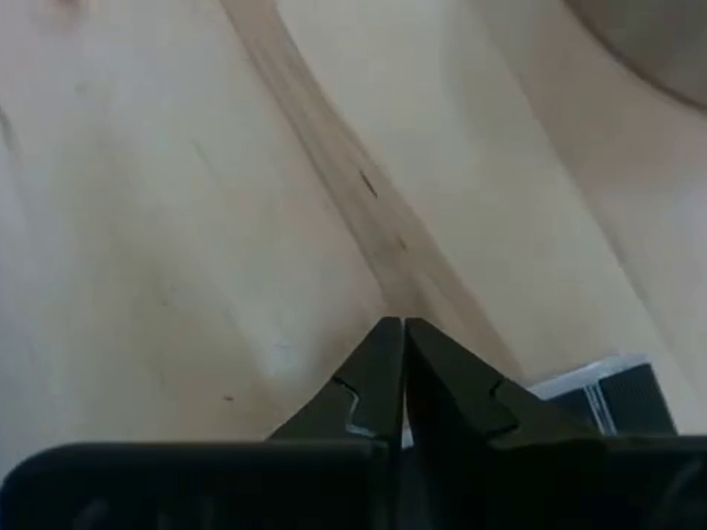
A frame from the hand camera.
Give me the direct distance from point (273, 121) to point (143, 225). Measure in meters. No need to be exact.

Between point (273, 121) and point (143, 225), the distance is 0.04 m.

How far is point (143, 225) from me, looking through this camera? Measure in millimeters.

The z-distance from the camera to point (143, 225) is 119 mm.

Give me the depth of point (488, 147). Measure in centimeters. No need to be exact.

The z-distance from the camera to point (488, 147) is 12 cm.

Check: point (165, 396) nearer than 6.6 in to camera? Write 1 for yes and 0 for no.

1

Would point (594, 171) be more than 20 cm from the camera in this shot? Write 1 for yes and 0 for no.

0

